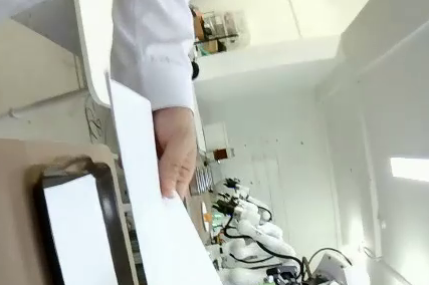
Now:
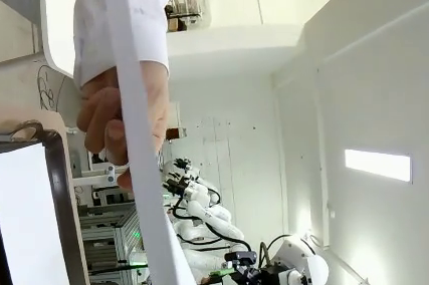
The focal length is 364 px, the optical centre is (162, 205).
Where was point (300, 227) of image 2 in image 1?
[353, 240]
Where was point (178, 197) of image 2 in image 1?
[229, 216]
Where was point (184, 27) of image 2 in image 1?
[224, 48]
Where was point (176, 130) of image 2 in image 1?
[224, 151]
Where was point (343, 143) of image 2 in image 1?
[388, 152]
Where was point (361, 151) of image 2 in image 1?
[406, 158]
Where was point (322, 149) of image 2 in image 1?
[369, 159]
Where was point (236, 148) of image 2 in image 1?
[285, 164]
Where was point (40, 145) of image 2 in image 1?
[91, 176]
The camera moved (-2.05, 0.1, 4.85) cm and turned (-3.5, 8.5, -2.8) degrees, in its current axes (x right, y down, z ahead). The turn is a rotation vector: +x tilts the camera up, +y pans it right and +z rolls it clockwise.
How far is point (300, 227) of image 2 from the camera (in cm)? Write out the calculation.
Same point in image 1: (353, 240)
Lens distortion: too large to triangulate
Estimated depth ≈ 468.3 cm
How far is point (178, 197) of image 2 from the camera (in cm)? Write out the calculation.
Same point in image 1: (229, 216)
Lens distortion: small
Corrected for the turn = (229, 216) rotated by (3.5, -8.5, 2.8) degrees = (174, 196)
Parallax in x = 174 - 178 = -4 px, too small to triangulate
Estimated depth ≈ 251.8 cm
